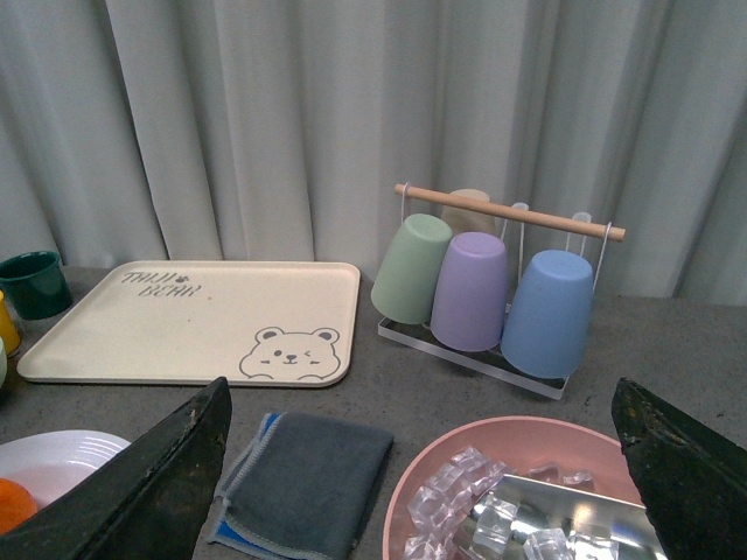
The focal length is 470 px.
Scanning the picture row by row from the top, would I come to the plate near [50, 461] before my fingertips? no
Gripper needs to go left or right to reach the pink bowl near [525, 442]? right
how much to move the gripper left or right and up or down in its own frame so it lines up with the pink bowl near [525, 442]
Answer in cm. right: 10.2 / down: 19.8
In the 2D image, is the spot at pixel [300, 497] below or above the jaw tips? below
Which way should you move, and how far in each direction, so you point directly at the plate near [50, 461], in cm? left: 28.6 / down: 25.9
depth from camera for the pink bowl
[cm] 33.6
